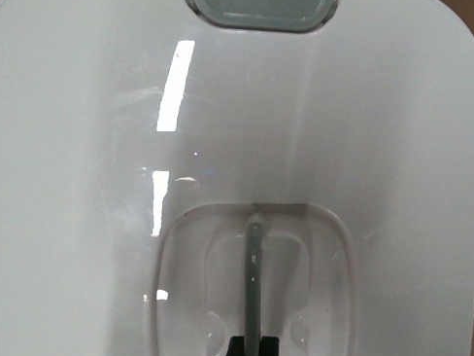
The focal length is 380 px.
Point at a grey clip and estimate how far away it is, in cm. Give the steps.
Location: (260, 0)
Endpoints: (189, 6), (332, 6)
Size in pixels = 332 − 189 = 143 px
Actual size ≈ 7.0 cm
Distance = focal length × actual size / size in pixels = 380 × 7.0 / 143 = 18.6 cm
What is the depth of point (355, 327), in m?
0.220
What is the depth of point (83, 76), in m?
0.181
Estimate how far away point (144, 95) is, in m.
0.188
